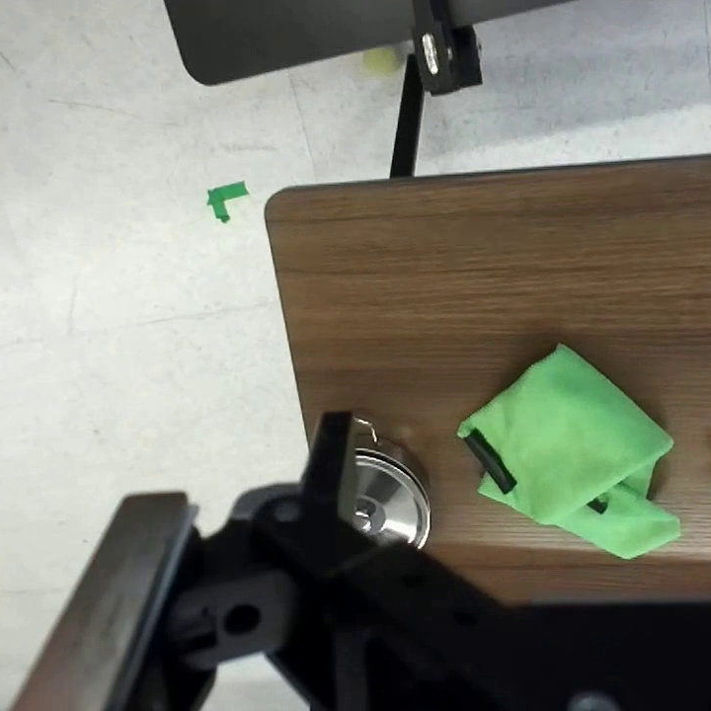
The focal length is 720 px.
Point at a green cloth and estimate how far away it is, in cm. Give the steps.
Pixel: (574, 438)
Endpoints: (498, 394), (664, 545)
Size in the image = √((664 - 498)² + (545 - 394)²) = 224 px
Real size ≈ 15.3 cm
Depth = focal length × real size / size in the image = 720 × 15.3 / 224 = 49.2 cm
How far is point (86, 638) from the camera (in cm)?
8.6
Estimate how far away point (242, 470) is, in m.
1.515
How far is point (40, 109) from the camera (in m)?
1.280
